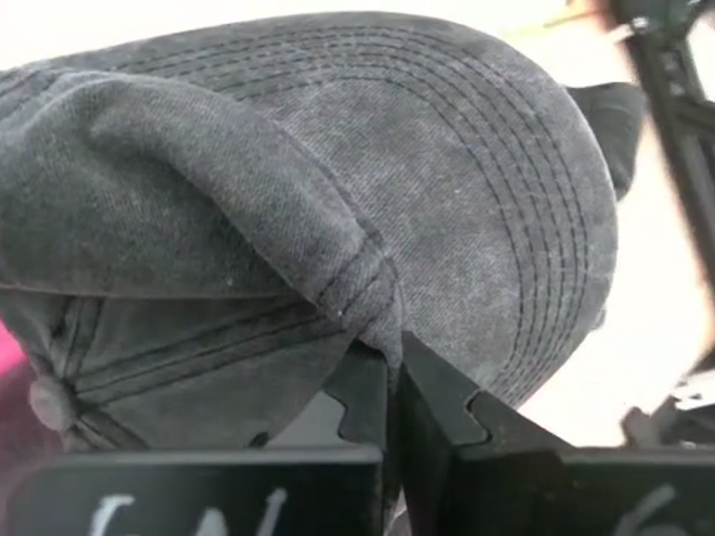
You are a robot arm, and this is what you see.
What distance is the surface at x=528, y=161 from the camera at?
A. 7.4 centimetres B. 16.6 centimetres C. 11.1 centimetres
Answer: C
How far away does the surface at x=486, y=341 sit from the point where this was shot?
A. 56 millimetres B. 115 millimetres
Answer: B
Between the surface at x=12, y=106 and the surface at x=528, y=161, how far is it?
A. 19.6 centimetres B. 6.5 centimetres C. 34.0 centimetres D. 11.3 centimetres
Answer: D
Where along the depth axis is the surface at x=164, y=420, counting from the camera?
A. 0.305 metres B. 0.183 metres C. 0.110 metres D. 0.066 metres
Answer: C
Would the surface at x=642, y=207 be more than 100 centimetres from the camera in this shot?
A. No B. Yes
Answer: A
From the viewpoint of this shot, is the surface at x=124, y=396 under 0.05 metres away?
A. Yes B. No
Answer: B
